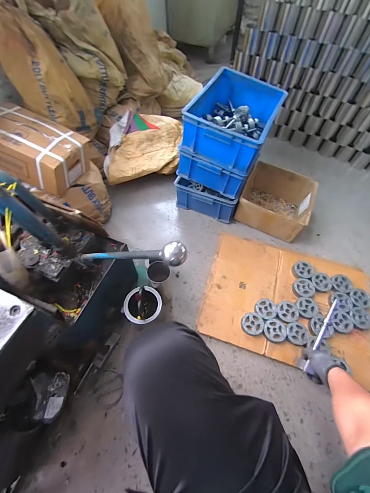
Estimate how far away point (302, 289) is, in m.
0.909
